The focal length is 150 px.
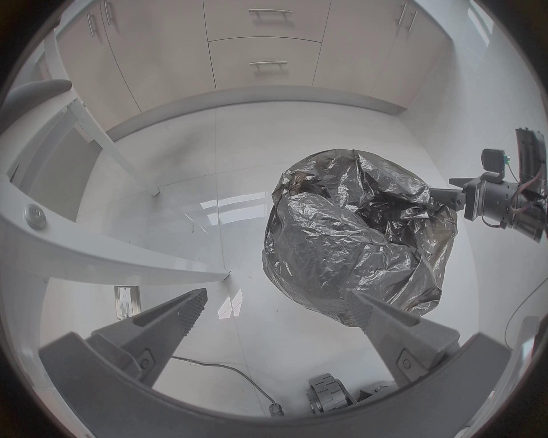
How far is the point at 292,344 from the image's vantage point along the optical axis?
295mm

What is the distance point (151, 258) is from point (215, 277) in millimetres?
189

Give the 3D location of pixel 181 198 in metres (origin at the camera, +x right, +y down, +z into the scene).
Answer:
(-0.296, -0.066, 0.427)

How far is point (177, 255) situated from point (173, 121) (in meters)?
0.69

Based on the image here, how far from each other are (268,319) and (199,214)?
345 mm

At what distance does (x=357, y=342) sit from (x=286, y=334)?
0.20 metres

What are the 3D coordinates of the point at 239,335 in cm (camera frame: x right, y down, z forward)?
(-8.2, 28.5, 29.8)

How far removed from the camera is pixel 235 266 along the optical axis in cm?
36.3

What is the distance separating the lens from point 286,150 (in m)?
0.52

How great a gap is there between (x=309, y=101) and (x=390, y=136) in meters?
0.51

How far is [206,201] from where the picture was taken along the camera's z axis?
0.43 metres

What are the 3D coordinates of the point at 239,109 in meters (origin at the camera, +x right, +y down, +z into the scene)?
(-0.173, -0.551, 0.623)

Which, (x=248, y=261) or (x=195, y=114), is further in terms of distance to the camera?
(x=195, y=114)

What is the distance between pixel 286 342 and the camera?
0.30 m

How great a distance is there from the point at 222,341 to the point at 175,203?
422mm

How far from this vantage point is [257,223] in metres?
0.41

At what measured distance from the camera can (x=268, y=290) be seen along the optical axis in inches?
13.60

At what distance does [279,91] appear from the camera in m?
0.61

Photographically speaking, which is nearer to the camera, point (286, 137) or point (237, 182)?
point (237, 182)

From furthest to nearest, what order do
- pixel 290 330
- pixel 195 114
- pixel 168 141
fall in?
pixel 195 114 → pixel 168 141 → pixel 290 330

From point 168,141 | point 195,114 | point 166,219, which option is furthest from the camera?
point 195,114

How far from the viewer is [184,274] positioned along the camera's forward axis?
160mm
